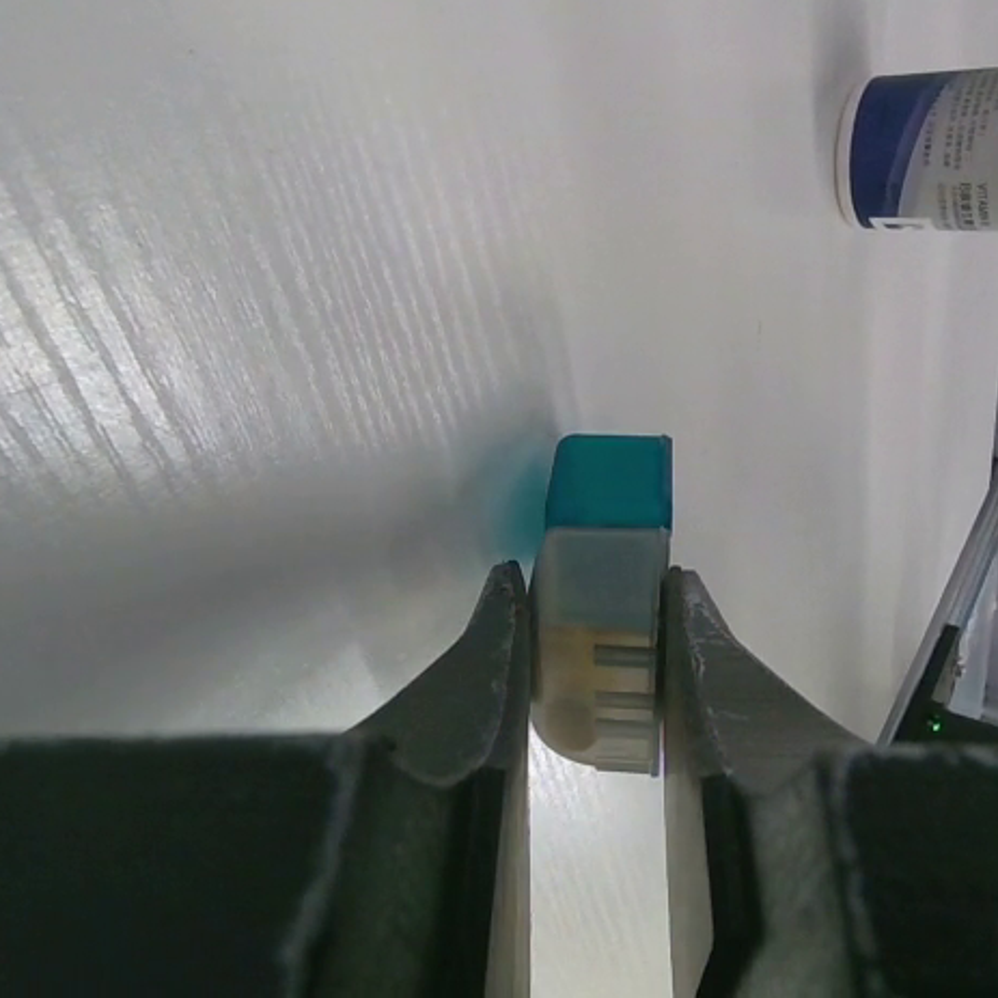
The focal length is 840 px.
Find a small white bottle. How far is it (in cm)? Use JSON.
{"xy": [986, 147], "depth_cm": 25.8}
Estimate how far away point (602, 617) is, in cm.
13.2
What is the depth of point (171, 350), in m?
0.10
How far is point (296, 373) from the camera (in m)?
0.12
